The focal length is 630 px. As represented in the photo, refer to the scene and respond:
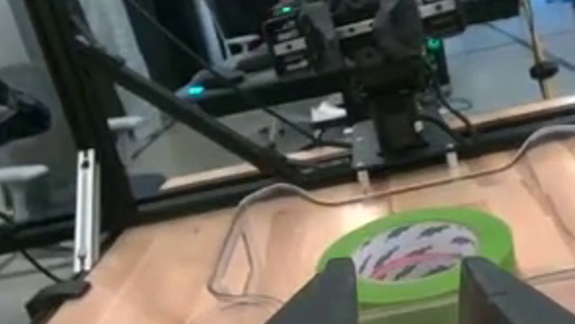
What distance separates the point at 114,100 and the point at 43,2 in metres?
0.135

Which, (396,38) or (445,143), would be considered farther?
(445,143)

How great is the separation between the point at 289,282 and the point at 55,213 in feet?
1.493

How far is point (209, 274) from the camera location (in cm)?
61.9

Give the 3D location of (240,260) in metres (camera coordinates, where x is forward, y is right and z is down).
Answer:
(0.628, -0.044, 0.097)

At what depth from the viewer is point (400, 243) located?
42.5cm

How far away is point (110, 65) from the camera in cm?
77.1

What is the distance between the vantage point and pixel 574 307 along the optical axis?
403 mm

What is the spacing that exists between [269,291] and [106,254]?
0.285 meters

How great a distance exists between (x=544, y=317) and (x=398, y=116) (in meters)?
0.688

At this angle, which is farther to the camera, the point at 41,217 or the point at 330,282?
the point at 41,217

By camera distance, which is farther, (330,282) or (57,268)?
(57,268)

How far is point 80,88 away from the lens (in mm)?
771

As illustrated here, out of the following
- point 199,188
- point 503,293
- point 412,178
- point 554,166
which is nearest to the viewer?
point 503,293

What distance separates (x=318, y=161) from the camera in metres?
0.830

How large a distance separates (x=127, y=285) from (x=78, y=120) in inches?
9.26

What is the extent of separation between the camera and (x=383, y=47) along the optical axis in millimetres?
587

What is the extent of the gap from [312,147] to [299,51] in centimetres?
32.5

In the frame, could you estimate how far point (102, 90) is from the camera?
788 millimetres

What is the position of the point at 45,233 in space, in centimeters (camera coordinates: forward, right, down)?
(84.9, -31.0, 9.3)

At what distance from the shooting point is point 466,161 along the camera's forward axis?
0.735 m

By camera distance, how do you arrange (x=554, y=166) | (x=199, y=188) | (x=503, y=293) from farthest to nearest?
(x=199, y=188)
(x=554, y=166)
(x=503, y=293)

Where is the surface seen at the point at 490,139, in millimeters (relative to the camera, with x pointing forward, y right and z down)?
(755, 249, -27)
